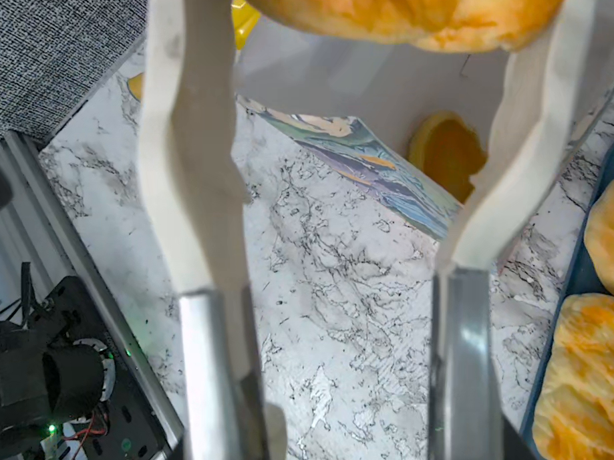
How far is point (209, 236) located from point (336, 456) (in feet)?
1.250

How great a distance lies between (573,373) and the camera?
0.303 meters

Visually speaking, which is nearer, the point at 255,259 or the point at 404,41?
the point at 404,41

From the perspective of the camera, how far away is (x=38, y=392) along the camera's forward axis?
1.293ft

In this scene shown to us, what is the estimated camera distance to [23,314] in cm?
51.0

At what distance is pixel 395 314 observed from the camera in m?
0.398

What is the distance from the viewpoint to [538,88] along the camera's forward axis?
0.219 ft

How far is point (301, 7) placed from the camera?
8.0 cm

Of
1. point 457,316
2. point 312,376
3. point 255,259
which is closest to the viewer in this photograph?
point 457,316

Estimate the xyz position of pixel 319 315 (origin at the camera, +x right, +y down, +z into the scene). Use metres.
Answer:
(0.013, 0.069, 0.425)

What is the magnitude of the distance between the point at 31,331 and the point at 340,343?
9.96 inches

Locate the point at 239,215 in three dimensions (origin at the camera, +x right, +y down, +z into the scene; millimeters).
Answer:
(-11, -3, 76)

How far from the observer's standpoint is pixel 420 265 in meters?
0.394

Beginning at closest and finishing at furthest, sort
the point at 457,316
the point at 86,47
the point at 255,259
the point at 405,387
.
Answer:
the point at 457,316 < the point at 405,387 < the point at 255,259 < the point at 86,47

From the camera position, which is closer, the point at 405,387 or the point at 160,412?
the point at 405,387

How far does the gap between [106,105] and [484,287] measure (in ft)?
1.880

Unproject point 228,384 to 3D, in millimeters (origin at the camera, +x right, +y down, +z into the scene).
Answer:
(-10, 19, 68)

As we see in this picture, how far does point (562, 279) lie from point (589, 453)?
0.112 metres

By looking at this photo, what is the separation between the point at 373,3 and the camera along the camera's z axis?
0.078m

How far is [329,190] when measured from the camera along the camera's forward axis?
43.3 centimetres

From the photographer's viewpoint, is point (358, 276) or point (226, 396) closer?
point (226, 396)

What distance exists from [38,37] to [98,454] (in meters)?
0.431

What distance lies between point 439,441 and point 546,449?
0.985 feet
